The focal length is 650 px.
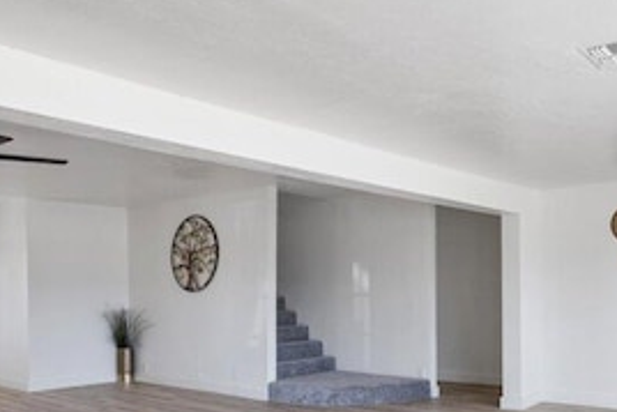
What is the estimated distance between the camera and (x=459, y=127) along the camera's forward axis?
14.2 ft

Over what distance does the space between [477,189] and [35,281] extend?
5961mm

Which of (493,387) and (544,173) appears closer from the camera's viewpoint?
(544,173)

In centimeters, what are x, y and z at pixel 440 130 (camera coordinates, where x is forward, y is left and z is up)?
(442, -92, 50)

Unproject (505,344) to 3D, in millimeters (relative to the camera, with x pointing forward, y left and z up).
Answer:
(6762, -2162, -1510)

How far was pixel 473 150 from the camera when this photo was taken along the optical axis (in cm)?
505

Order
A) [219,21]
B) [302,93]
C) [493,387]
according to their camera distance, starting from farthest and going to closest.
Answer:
1. [493,387]
2. [302,93]
3. [219,21]

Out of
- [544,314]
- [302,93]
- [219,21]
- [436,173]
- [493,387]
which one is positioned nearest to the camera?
[219,21]

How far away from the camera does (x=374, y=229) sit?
27.7 ft

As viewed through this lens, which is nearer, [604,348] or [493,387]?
[604,348]

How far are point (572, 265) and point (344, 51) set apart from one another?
15.9ft

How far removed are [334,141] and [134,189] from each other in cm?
424

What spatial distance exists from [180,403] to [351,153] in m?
4.19

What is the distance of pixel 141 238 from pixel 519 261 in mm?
5520

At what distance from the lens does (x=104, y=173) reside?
7.12 m

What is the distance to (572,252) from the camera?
6.82m

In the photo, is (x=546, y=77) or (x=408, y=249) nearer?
(x=546, y=77)

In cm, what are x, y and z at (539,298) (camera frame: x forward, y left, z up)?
(693, -261, -103)

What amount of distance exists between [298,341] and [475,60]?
20.4ft

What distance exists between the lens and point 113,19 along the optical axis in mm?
2828

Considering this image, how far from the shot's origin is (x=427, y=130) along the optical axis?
443 cm

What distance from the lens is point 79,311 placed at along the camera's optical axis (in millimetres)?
9450

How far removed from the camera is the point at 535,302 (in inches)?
270
